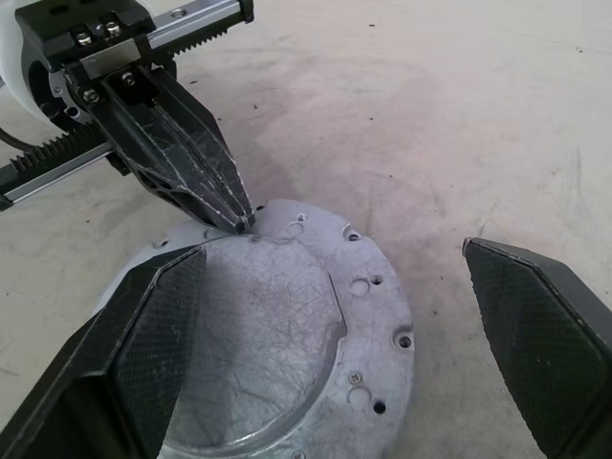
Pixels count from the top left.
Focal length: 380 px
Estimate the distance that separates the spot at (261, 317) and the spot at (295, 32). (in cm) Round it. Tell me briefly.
About 25 centimetres apart.
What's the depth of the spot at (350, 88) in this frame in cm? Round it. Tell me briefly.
Looks like 22 centimetres.
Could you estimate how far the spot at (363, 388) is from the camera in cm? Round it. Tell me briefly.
Maybe 8 centimetres.
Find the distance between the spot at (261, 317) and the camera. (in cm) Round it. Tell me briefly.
Maybe 10 centimetres.
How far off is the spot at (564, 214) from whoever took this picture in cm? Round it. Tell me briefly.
The spot at (564, 214) sits about 14 centimetres away.
